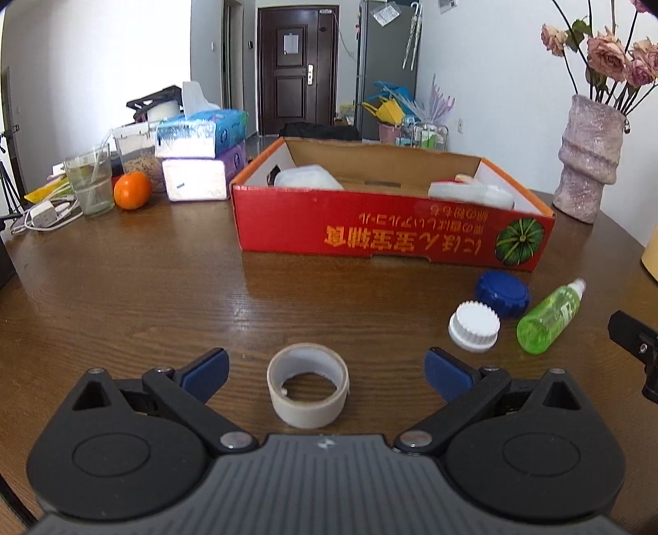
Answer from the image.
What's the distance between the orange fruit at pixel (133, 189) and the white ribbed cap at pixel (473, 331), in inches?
17.7
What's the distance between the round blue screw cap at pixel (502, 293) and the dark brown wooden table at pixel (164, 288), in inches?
11.6
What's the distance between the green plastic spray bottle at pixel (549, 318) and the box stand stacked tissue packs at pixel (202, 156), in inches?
16.8
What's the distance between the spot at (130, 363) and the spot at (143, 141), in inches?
14.5
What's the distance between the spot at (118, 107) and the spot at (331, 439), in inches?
124.0
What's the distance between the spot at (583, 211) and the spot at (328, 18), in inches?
174.4
